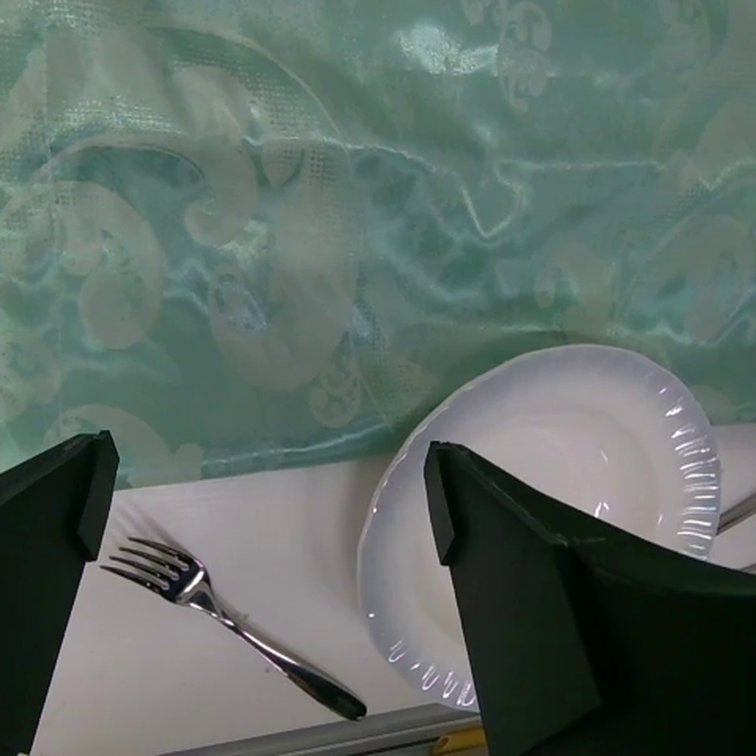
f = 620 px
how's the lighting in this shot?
a bit dim, with some bright reflections
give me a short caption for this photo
a robot gripper hovers over a table set with tableware and a glossy cloth.
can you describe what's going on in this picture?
a shiny green patterned cloth covers the upper part of a white surface, with a white scalloped plate and a metal fork below it. two dark gripper fingers reach in from the bottom corners, and one of them blocks part of the plate. a bit of something metal also pokes out at the right edge.
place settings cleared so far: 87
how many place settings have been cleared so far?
87 place settings have been cleared so far.
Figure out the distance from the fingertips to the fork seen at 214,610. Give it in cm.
The fingertips are 21 cm from the fork seen at 214,610.
